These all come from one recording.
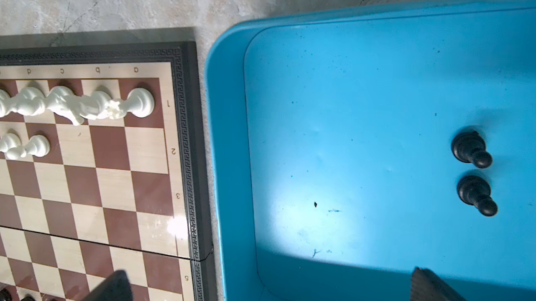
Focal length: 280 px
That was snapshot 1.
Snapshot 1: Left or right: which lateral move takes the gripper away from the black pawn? Left
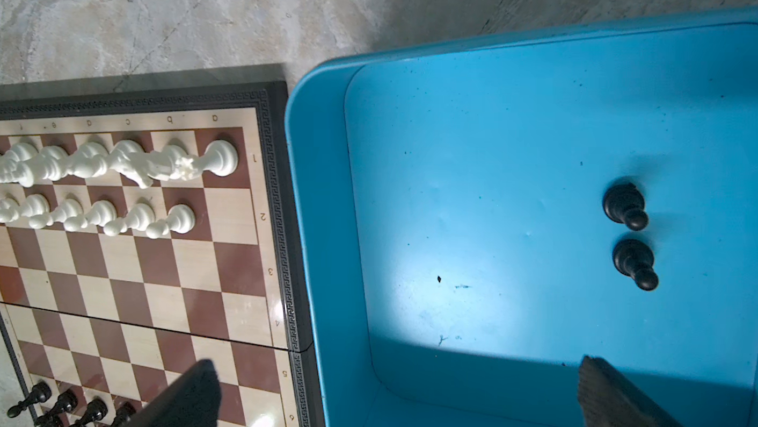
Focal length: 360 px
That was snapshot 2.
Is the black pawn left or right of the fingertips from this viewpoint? Right
